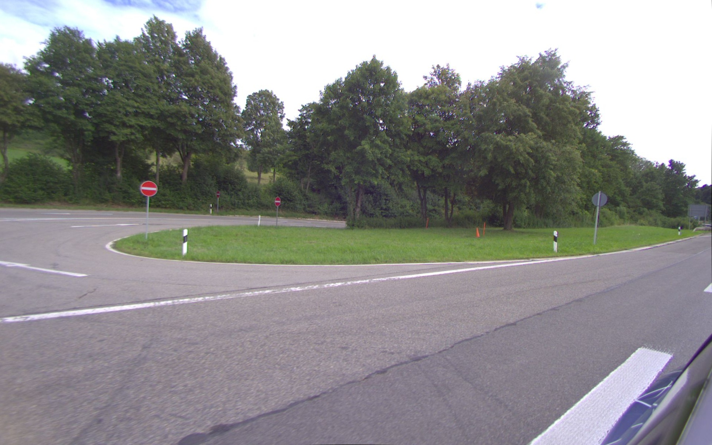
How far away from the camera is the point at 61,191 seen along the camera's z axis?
32.7m

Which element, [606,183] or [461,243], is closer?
[461,243]

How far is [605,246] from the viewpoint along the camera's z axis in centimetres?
1871

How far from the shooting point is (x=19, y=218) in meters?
22.7

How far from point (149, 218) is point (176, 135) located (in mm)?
13925

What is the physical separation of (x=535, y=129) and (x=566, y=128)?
3446 millimetres

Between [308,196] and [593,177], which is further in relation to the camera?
[308,196]

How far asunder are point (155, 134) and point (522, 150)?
33.1 meters

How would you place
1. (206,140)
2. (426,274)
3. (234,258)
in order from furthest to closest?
(206,140), (234,258), (426,274)

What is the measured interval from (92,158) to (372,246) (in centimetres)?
3168

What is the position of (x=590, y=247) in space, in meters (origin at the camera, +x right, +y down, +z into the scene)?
(11.69, 1.36, 18.00)

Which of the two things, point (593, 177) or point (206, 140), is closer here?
point (206, 140)

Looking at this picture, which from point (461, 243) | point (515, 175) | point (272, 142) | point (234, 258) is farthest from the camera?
point (272, 142)

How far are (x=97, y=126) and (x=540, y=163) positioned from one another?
37321 millimetres

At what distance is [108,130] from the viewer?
3650 cm

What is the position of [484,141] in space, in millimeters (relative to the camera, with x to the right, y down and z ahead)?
(10441, -5791, 28936)

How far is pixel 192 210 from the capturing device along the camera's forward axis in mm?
38444

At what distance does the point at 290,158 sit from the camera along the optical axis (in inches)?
2073

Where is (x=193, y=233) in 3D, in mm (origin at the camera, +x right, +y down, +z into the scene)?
(-10165, 917, 23780)

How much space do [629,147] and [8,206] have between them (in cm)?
6733

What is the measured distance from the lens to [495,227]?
3848 cm

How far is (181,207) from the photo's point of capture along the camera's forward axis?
39242 mm

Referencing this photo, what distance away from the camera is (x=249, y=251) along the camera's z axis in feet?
50.3
